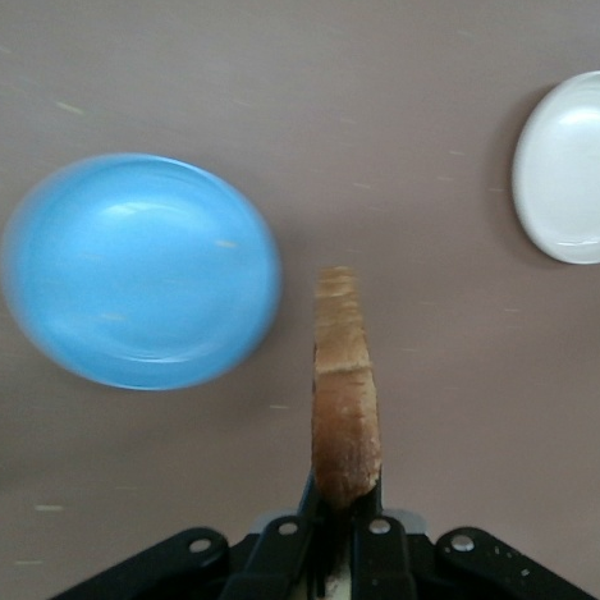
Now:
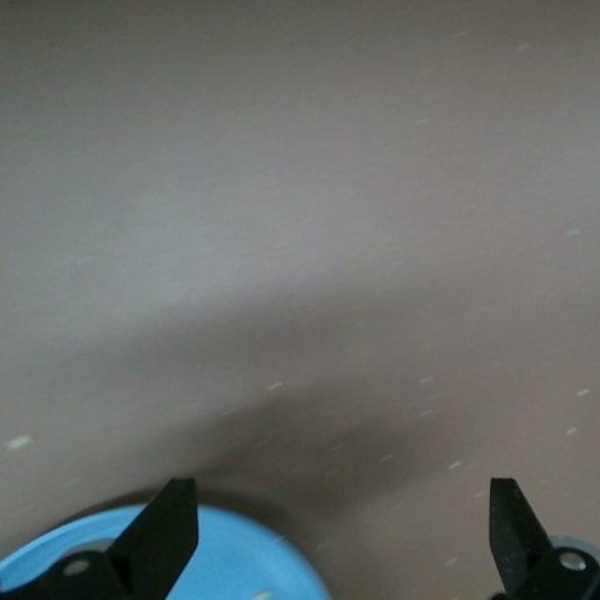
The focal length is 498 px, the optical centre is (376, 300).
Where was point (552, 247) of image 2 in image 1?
[446, 43]
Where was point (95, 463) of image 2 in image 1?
[118, 135]
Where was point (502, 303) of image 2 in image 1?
[405, 77]
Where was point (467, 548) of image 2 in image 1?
[364, 245]
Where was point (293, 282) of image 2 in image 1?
[260, 31]
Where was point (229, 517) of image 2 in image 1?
[209, 179]
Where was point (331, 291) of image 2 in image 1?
[287, 43]
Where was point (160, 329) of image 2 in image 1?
[165, 47]
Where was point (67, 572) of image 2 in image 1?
on the gripper
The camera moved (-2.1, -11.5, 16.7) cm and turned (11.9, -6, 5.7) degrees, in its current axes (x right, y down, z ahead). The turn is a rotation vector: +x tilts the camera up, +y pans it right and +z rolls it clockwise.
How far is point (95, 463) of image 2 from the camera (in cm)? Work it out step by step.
Same point in image 1: (118, 135)
Lens distortion: small
With the camera's turn undone = (118, 135) rotated by (-11.9, 6, -5.7) degrees = (181, 270)
Disparity in y = 270 - 463 = -193 px
Pixels from centre = 270 - 300 = -30 px
Depth = (focal length * move down - pixels from centre * move ahead) / disparity = (498 * (-11.5) - (-30) * 16.7) / (-193) = (-5727 - (-501)) / (-193) = -5226 / (-193) = 27.1 cm
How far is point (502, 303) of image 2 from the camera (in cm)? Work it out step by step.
Same point in image 1: (405, 77)
Lens distortion: small
With the camera's turn undone = (405, 77) rotated by (-11.9, 6, -5.7) degrees = (438, 187)
Disparity in y = 187 - 303 = -116 px
Pixels from centre = 187 - 300 = -113 px
Depth = (focal length * move down - pixels from centre * move ahead) / disparity = (498 * (-11.5) - (-113) * 16.7) / (-116) = (-5727 - (-1887.1)) / (-116) = -3839.9 / (-116) = 33.1 cm
